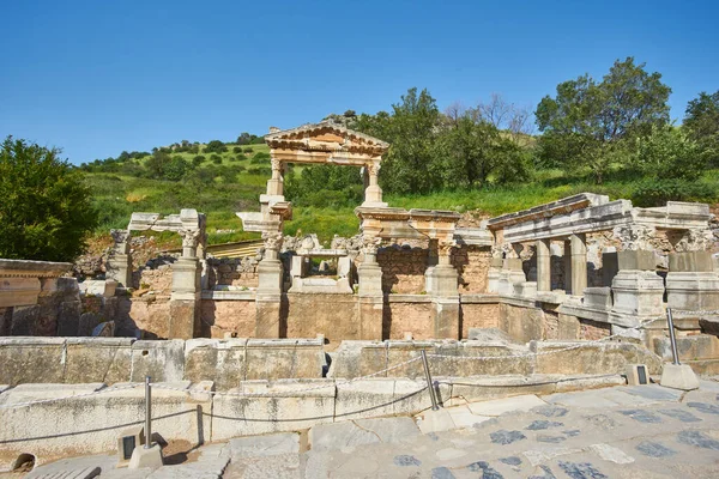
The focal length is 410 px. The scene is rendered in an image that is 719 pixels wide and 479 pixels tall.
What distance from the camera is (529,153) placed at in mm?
35719

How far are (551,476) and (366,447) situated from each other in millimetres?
1806

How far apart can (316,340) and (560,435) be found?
305cm

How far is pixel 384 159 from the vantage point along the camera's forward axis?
3009 cm

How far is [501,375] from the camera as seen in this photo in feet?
18.6

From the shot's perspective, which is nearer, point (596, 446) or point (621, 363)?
point (596, 446)

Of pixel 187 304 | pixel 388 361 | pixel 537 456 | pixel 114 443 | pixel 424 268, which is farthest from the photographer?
pixel 424 268

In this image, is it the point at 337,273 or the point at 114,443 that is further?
the point at 337,273

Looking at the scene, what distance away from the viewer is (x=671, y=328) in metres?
6.04

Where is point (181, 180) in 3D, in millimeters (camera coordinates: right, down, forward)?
(-21575, -7192, 49312)

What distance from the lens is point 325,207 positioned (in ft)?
103

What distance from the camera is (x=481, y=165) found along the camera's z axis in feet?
93.6

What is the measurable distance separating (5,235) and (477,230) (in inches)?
648

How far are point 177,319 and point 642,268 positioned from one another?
12026mm

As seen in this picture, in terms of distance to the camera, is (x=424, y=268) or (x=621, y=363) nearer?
(x=621, y=363)

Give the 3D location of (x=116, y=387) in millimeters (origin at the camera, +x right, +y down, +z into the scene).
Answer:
(-2797, 1706, 4688)

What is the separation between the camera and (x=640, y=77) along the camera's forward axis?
28.4 meters

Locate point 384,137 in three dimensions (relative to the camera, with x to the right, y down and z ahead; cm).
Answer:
(193, -803, 3188)

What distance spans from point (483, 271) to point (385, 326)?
477 centimetres

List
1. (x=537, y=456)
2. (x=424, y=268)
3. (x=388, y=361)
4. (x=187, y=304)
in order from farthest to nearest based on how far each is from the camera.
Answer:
(x=424, y=268) > (x=187, y=304) > (x=388, y=361) > (x=537, y=456)

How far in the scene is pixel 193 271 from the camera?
12375 mm

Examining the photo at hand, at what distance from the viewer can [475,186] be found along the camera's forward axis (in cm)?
2888

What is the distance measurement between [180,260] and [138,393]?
28.0ft
